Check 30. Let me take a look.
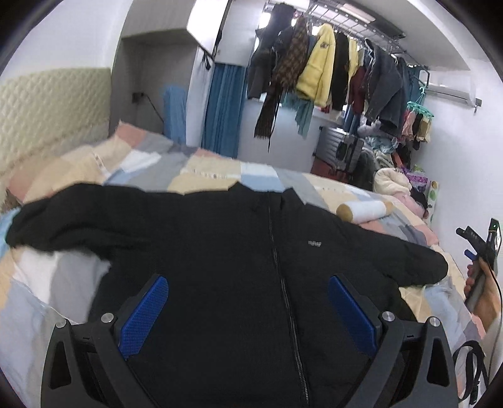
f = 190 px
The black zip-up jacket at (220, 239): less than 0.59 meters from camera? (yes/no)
Yes
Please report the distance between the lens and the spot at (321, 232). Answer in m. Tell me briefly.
About 0.471 meters from the camera.
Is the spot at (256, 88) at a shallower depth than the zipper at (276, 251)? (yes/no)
No
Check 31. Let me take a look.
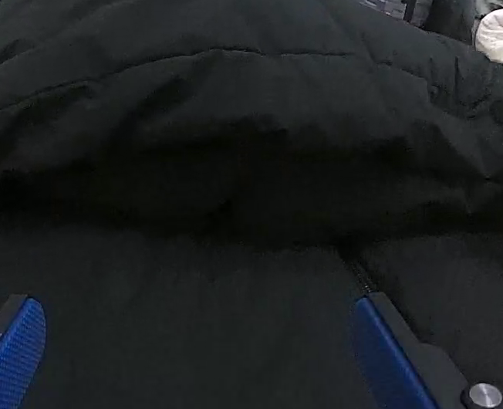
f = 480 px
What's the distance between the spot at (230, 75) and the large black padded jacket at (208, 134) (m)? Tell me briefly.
Somewhere around 0.032 meters.
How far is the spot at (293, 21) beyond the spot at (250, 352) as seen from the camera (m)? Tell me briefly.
Roughly 0.046 meters.
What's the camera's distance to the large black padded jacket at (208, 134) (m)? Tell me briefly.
The depth is 0.238 meters.
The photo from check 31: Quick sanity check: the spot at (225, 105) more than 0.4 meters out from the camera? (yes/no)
No
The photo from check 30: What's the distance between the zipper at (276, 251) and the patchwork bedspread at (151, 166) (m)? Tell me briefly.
0.617 meters
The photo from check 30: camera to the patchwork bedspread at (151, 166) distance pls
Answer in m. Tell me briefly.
Roughly 0.697 meters.
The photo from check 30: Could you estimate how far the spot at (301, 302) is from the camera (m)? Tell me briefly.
Roughly 0.271 meters.
